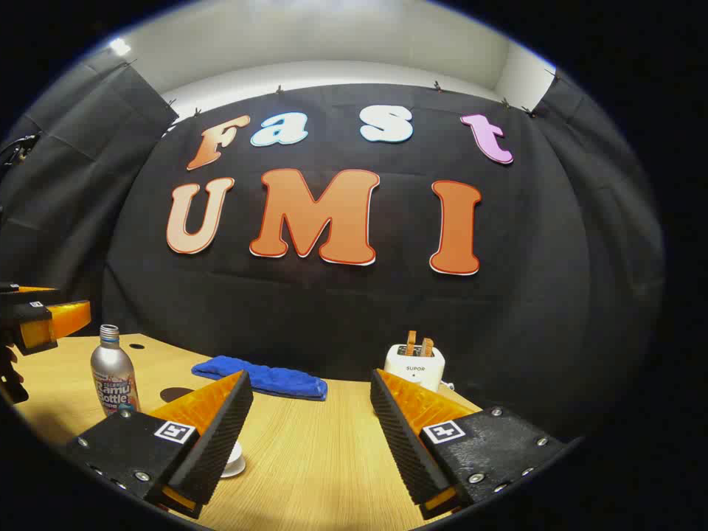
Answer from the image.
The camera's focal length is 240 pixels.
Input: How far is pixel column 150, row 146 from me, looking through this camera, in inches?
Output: 29.9 in
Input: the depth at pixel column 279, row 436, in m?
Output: 0.284 m
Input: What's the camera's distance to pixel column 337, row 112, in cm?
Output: 75.3 cm
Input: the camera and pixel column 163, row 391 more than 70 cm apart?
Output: nope
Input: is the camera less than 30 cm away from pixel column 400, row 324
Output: nope
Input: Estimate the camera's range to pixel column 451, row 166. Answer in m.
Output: 0.642 m
